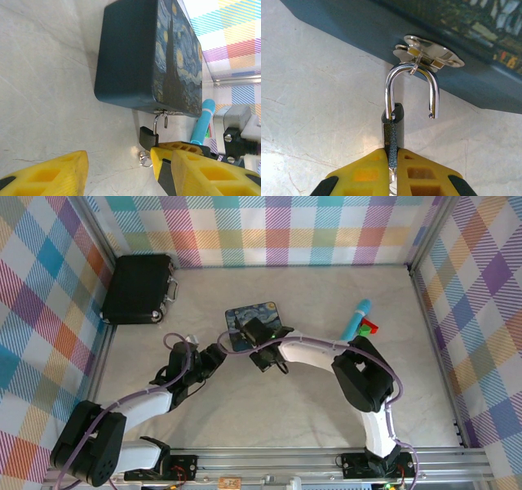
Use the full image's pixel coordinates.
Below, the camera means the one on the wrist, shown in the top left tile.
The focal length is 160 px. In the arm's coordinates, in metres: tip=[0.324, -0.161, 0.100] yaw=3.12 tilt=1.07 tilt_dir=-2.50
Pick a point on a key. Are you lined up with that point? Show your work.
Key: pixel (143, 157)
Where the gripper would land, going straight down: (52, 146)
Gap right in the picture ≈ 0.153 m
Gap up in the picture ≈ -0.040 m
Picture right, in the arm's axes = (cos(yaw), sin(yaw)) = (cos(3.12), sin(3.12)) = (-1.000, 0.022)
Picture up, in the arm's axes = (-sin(yaw), cos(yaw)) = (-0.022, -1.000)
Move = gap right × picture right + gap up × picture up = 0.153 × (-1.000, 0.022) + (-0.040) × (-0.022, -1.000) = (-0.152, 0.043) m
Goal = tip + move = (0.324, -0.161) + (-0.152, 0.043) = (0.172, -0.118) m
Distance to move = √((-0.152)² + 0.043²) = 0.158 m
Lined up (within 0.02 m)? 0.158 ≥ 0.02, so no
